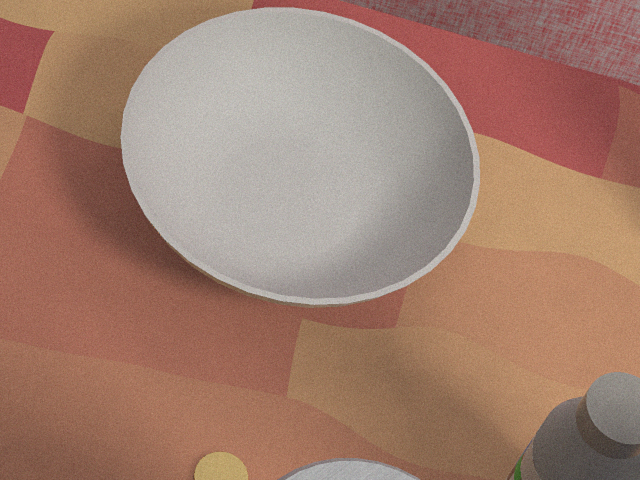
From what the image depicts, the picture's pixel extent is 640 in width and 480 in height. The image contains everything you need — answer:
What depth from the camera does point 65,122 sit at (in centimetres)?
75.6

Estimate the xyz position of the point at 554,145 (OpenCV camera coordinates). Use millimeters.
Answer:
(118, -48, 802)

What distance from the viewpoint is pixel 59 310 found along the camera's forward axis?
70.1 cm

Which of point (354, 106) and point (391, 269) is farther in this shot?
point (354, 106)

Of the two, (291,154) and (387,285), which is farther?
(291,154)

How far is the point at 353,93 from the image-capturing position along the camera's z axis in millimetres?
774

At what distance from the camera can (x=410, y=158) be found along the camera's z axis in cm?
76.1

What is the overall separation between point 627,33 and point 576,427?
0.46m

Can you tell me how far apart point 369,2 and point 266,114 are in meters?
0.28

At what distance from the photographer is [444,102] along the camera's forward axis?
29.59 inches

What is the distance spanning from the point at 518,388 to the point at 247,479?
135 millimetres

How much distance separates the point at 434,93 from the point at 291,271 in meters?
0.11

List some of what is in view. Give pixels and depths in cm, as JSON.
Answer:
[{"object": "bowl", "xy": [300, 157], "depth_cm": 76.5}]

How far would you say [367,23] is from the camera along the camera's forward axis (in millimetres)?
824

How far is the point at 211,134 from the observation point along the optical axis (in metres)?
0.76

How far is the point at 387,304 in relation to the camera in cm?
73.3

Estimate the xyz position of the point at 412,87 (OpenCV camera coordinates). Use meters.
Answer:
(0.044, -0.073, 0.763)

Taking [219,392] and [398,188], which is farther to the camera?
[398,188]
